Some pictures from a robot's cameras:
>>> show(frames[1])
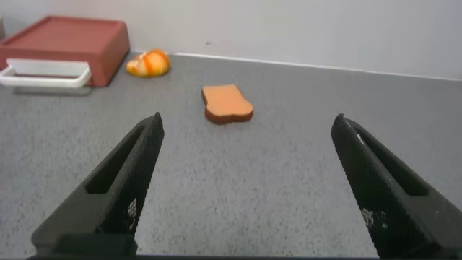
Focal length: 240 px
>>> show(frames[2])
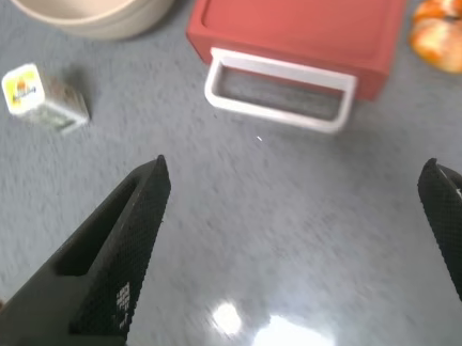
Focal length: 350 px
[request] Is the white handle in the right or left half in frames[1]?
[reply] Left
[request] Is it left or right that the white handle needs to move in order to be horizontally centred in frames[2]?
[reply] Left
